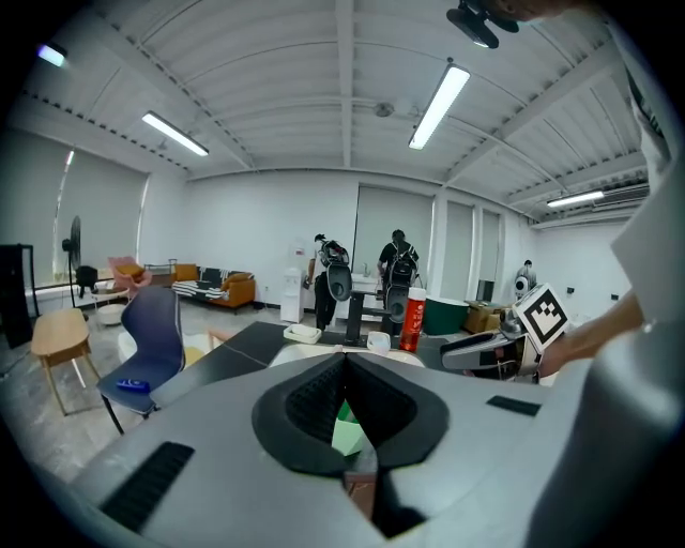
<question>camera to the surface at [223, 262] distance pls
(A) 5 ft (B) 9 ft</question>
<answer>(B)</answer>
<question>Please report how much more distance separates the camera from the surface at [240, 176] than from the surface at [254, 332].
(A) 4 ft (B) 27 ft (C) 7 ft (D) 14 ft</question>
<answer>(C)</answer>
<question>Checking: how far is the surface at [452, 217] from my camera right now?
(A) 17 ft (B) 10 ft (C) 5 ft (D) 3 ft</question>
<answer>(B)</answer>
